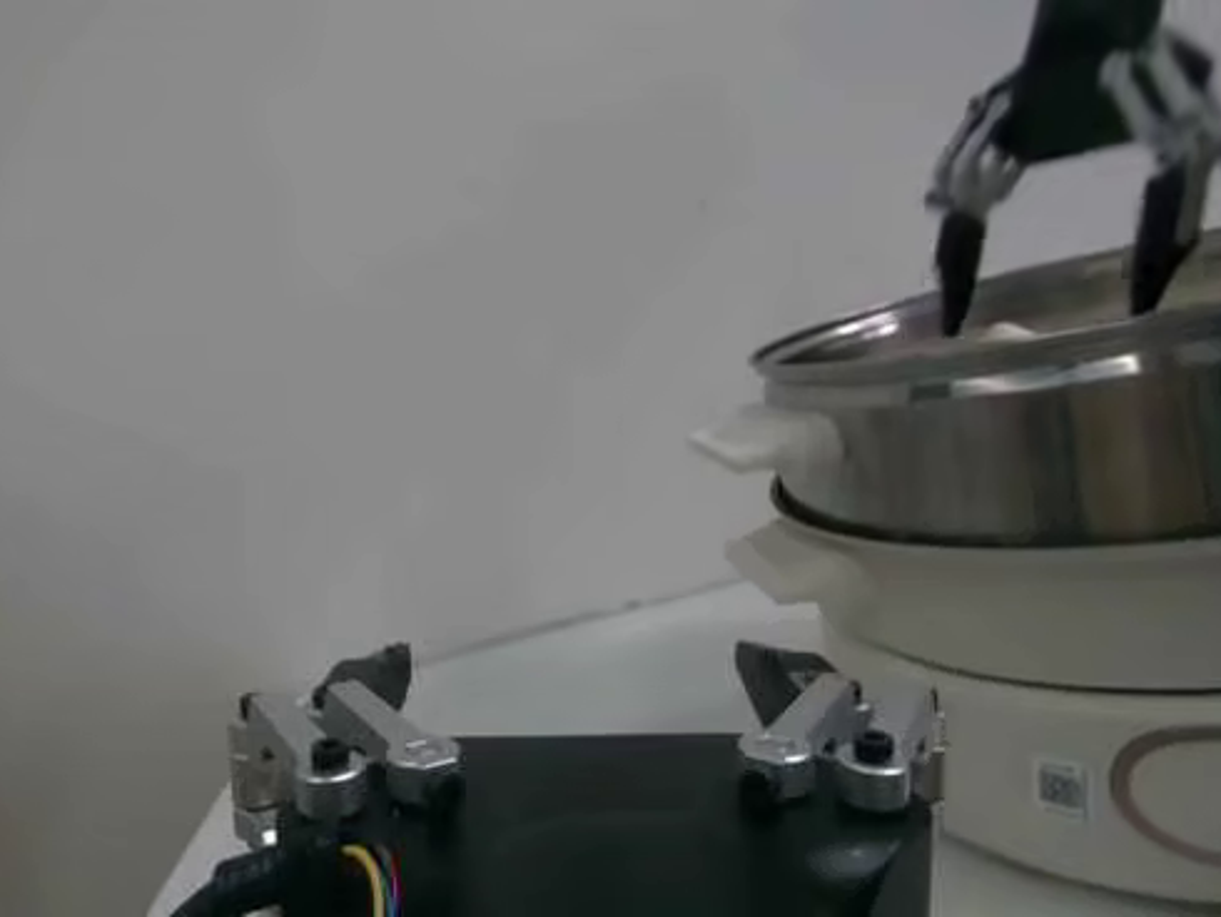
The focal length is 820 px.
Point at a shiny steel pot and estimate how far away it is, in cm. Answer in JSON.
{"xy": [1070, 427], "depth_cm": 26.6}
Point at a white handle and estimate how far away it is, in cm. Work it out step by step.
Location: (771, 437)
Endpoints: (697, 446), (833, 426)
Size in the image = √((833 − 697)² + (446 − 426)²) = 137 px
True size ≈ 6.2 cm
Distance = focal length × true size / size in the image = 820 × 6.2 / 137 = 37.1 cm
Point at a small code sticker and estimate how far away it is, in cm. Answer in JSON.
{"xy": [1060, 776], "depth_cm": 30.0}
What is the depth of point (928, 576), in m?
0.319
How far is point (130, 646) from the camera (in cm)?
71.2
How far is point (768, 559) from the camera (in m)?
0.381
